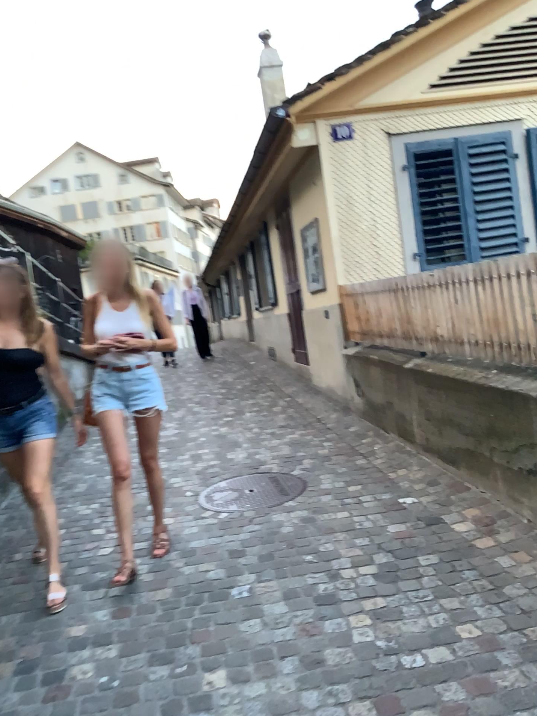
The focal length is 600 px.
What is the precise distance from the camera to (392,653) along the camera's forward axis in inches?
85.5

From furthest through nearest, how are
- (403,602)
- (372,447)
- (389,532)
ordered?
(372,447) → (389,532) → (403,602)

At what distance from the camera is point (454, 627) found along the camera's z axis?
2282mm

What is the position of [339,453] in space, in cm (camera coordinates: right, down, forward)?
(55, 74, 469)

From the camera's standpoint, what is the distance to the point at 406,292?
4.26m

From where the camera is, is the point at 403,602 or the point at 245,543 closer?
the point at 403,602

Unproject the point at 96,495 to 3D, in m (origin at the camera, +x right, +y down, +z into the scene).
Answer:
(-1.21, 0.97, 4.25)

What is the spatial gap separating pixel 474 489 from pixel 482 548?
72 centimetres

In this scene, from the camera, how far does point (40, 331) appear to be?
10.2 ft

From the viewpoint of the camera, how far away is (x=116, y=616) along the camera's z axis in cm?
261

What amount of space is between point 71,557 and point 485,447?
2363 mm

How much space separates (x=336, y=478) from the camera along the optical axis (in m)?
4.11

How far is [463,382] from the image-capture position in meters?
3.50

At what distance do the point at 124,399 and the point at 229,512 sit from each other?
105 centimetres

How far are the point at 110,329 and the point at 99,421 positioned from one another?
487mm

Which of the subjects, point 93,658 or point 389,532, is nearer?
point 93,658

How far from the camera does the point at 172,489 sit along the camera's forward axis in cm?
424

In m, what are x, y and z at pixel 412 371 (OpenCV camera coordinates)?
(1.00, 0.09, 4.19)

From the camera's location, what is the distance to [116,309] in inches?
124

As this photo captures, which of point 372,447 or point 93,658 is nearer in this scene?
point 93,658

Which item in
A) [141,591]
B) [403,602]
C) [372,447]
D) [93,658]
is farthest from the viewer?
[372,447]

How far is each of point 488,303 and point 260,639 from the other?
2.09 meters

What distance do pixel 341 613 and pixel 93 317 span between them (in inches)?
74.6
